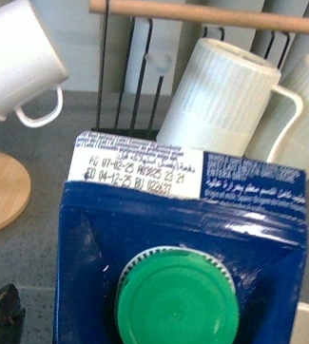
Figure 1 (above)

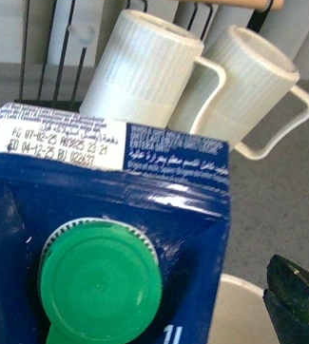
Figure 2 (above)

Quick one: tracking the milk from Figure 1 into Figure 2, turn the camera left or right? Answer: Left
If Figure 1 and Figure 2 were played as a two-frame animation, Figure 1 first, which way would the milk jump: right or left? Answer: Left
